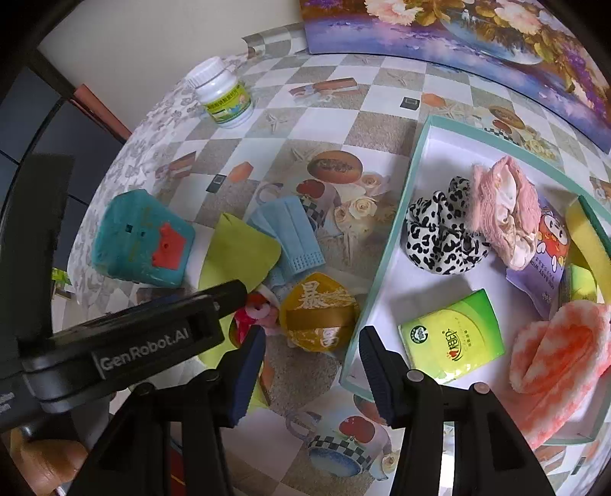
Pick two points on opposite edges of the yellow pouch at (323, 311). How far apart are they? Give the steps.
Physical size ≈ 5.1 cm
Edges: (296, 347), (343, 286)
Size in pixels = √((343 − 296)² + (347 − 286)²) = 77 px
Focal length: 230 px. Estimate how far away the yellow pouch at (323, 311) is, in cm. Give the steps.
Depth = focal length × physical size / size in pixels = 230 × 5.1 / 77 = 15.2 cm
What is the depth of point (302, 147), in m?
0.225
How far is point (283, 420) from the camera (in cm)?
15.7
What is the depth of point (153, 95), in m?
0.631
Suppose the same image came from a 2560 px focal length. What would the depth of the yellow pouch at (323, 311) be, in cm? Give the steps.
Depth = focal length × physical size / size in pixels = 2560 × 5.1 / 77 = 169.6 cm
